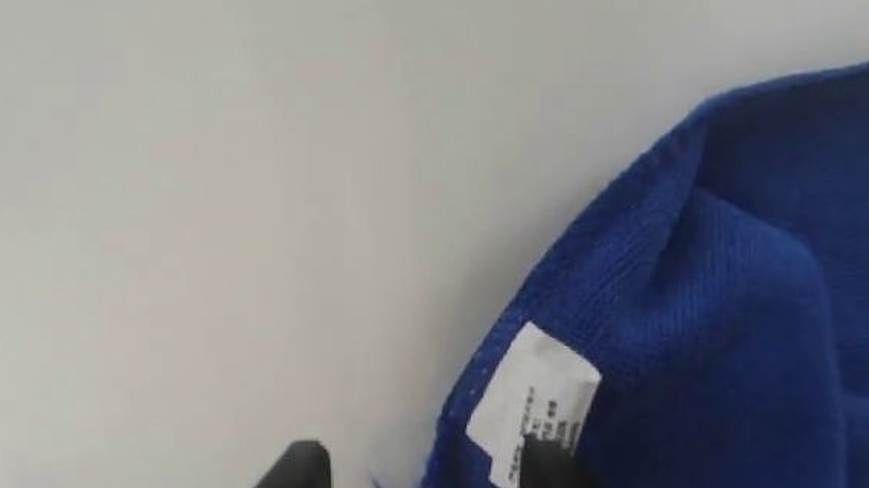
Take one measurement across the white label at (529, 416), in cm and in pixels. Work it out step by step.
True size ≈ 3.1 cm
Endpoints: (491, 480), (572, 349)
Apparent size = √((572 − 491)² + (480 − 349)²) = 154 px
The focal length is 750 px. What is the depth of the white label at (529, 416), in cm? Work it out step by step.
Distance from the camera = focal length × true size ÷ apparent size = 750 × 3.1 ÷ 154 = 15.1 cm
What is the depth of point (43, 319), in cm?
14.4
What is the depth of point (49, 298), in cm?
14.4
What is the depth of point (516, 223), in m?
0.165
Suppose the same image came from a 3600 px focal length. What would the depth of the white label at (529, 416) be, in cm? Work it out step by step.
Distance from the camera = focal length × true size ÷ apparent size = 3600 × 3.1 ÷ 154 = 72.5 cm
